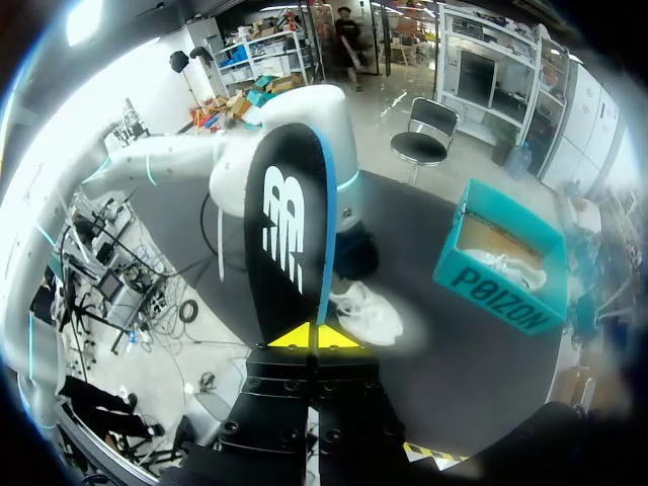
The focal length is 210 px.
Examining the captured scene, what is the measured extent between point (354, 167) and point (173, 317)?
1.778 meters

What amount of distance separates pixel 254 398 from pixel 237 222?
72.3 centimetres

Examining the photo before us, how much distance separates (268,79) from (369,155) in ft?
7.401

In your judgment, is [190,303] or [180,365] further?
[190,303]

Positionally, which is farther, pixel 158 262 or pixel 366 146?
pixel 366 146

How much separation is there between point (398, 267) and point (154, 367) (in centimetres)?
192.0

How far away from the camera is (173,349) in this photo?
123.0 centimetres

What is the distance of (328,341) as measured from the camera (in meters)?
0.093

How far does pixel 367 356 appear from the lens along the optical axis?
0.263 feet

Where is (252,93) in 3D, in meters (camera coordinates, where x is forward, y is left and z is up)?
(2.588, 1.002, 2.347)

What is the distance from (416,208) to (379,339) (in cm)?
43.4

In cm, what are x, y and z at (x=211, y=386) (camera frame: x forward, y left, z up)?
(106.3, 70.4, -93.2)

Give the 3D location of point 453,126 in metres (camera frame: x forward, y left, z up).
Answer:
(0.966, -0.833, 0.734)

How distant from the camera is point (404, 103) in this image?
2.716 meters

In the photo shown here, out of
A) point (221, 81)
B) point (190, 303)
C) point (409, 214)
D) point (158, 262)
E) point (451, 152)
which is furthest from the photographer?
point (221, 81)

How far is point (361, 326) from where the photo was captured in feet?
1.429

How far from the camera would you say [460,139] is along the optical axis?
2036 mm

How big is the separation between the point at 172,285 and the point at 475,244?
2.040m

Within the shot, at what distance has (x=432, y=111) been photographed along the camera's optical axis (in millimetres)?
1031

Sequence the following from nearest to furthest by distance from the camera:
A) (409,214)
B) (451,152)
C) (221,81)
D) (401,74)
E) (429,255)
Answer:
(429,255) → (409,214) → (451,152) → (221,81) → (401,74)

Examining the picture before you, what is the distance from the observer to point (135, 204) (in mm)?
1022

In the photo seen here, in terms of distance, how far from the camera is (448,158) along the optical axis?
6.081 feet

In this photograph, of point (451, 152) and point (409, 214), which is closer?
point (409, 214)
